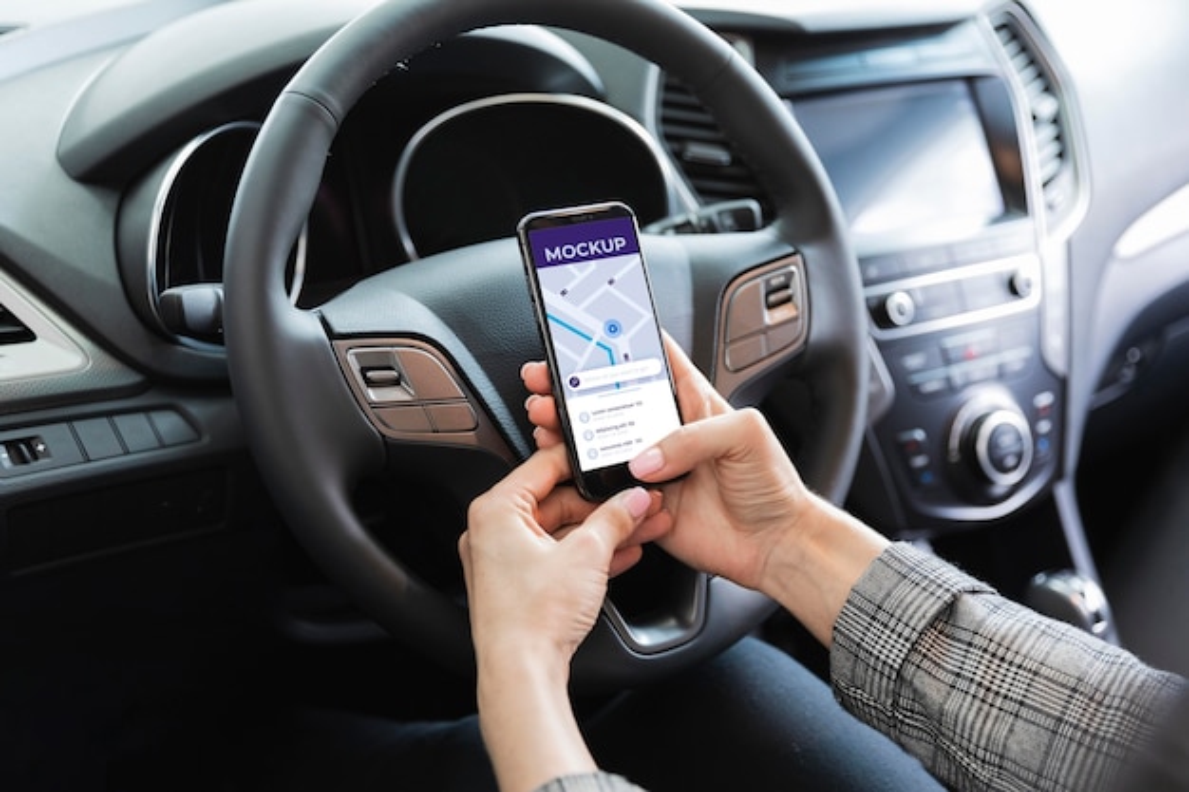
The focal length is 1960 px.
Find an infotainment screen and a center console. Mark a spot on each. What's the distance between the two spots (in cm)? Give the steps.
Infotainment screen: at (906, 160), depth ≈ 148.0 cm
Center console: at (939, 266), depth ≈ 143.1 cm
Offset in the image plane ≈ 8.5 cm
Depth offset = 148.0 - 143.1 = 4.9 cm
Total distance = sqrt(offset in the image plane^2 + depth offset^2) = sqrt(8.5^2 + 4.9^2) = 9.8 cm
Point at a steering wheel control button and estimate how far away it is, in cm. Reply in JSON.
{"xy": [764, 316], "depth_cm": 118.4}
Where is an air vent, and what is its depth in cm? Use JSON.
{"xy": [1041, 113], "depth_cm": 150.7}
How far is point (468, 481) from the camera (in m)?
1.113
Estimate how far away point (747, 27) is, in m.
1.442
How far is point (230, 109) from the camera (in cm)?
124.1
